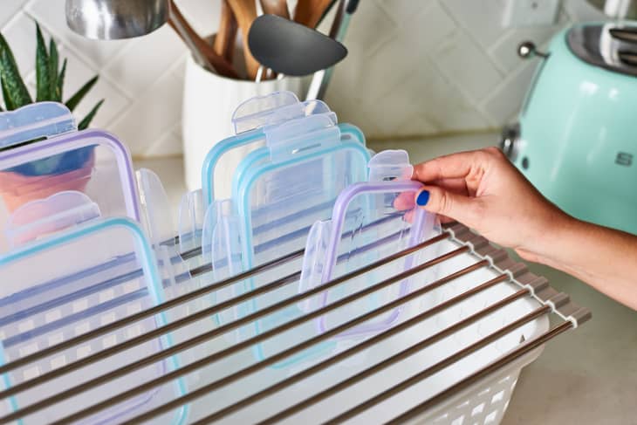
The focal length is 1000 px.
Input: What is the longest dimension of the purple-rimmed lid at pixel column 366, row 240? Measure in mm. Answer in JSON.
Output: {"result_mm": 153}
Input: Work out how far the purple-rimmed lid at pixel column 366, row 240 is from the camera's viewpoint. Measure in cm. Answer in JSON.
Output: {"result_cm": 80.1}
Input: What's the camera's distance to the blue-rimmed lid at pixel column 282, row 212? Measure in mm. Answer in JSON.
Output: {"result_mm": 769}
